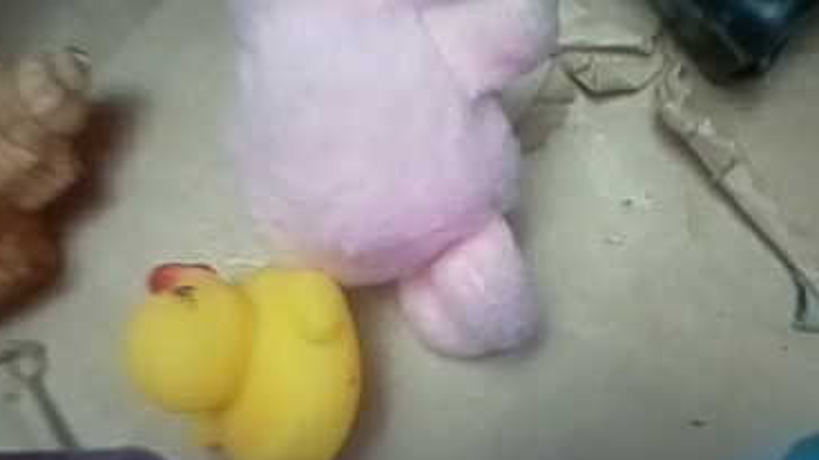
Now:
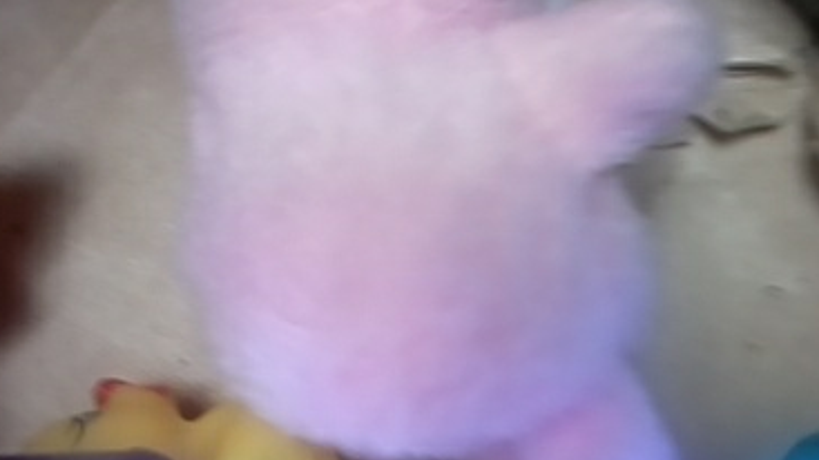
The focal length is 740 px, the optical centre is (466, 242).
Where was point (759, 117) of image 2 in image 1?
[621, 82]
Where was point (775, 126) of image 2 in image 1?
[634, 90]
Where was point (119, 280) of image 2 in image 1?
[174, 180]
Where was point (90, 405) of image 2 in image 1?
[150, 264]
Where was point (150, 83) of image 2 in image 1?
[201, 47]
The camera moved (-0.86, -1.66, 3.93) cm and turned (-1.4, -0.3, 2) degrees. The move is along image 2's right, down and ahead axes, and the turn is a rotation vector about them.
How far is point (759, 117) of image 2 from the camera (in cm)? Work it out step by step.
In image 1: (621, 82)
Lens distortion: small
Corrected for the turn = (621, 82) rotated by (1.4, 0.3, -2) degrees = (620, 57)
Shift in x = 620 - 759 = -139 px
Pixels from centre = 620 - 466 = 154 px
Depth = (focal length * move right - pixels from centre * move ahead) / shift = (740 * (-0.86) - 154 * 3.93) / (-139) = (-636.4 - 605.22) / (-139) = -1241.62 / (-139) = 8.9 cm
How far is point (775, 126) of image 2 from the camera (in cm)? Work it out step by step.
In image 1: (634, 90)
Lens distortion: small
Corrected for the turn = (634, 90) rotated by (1.4, 0.3, -2) degrees = (633, 65)
Shift in x = 633 - 775 = -142 px
Pixels from centre = 633 - 466 = 167 px
Depth = (focal length * move right - pixels from centre * move ahead) / shift = (740 * (-0.86) - 167 * 3.93) / (-142) = (-636.4 - 656.31) / (-142) = -1292.71 / (-142) = 9.1 cm
